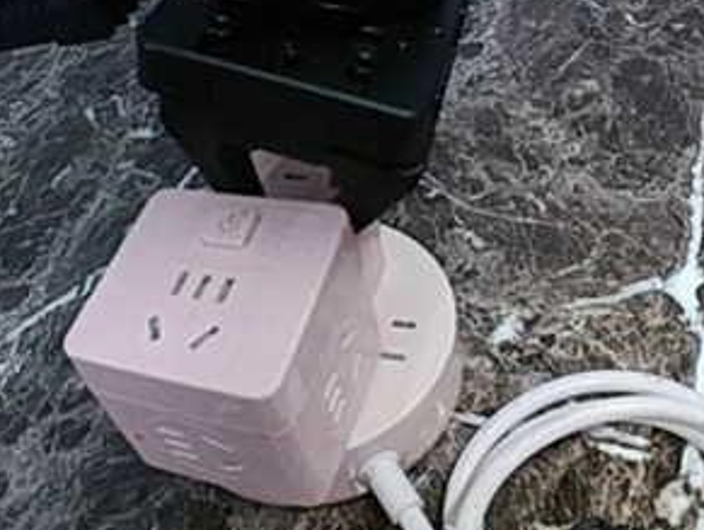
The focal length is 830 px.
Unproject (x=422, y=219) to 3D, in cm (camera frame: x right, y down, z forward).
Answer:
(2.8, -1.8, 33.1)

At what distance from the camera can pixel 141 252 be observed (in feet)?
0.684

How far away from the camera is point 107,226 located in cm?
36.0

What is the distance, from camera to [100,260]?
346mm

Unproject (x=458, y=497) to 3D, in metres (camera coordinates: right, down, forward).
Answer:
(0.032, 0.068, 0.237)

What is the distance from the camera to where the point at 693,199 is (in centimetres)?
30.9

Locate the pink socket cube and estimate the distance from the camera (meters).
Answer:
[223,344], 0.189 meters

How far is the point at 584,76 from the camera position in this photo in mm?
374

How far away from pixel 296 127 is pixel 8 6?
9.3 cm

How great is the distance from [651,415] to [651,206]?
9.6cm

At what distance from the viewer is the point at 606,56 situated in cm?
38.1

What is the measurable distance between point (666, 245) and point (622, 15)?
0.160 meters

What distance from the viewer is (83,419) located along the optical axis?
288mm

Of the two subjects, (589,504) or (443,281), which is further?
(443,281)

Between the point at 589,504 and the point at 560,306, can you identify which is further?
the point at 560,306

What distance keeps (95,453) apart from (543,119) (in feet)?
0.758

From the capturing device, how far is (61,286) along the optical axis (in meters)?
0.337

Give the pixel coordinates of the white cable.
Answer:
(610, 407)

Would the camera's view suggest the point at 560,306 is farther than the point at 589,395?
Yes
